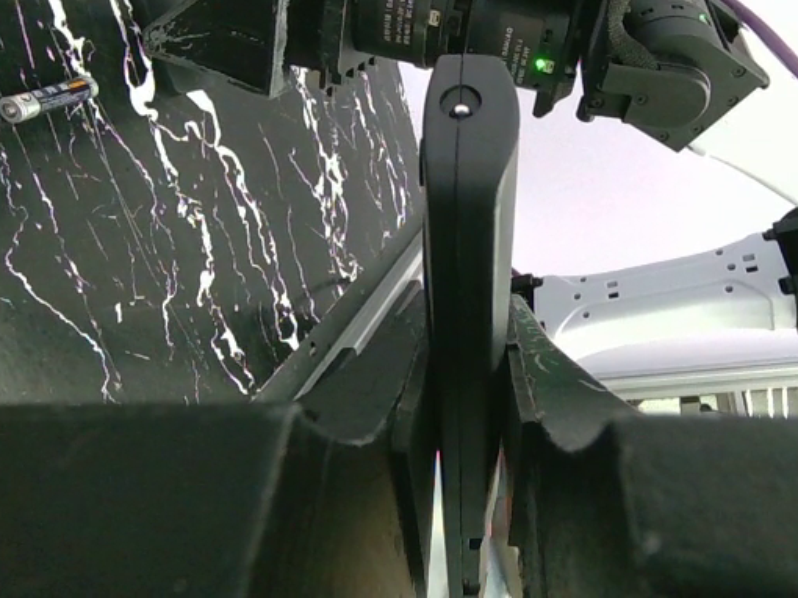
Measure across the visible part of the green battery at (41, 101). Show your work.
Physical size ≈ 4.2 cm
Opposite edges: (1, 113), (97, 86)
Apparent size = √((97 − 1)² + (113 − 86)²) = 100 px
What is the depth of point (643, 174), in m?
0.785
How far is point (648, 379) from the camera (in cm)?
85.9
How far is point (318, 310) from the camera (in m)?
0.451
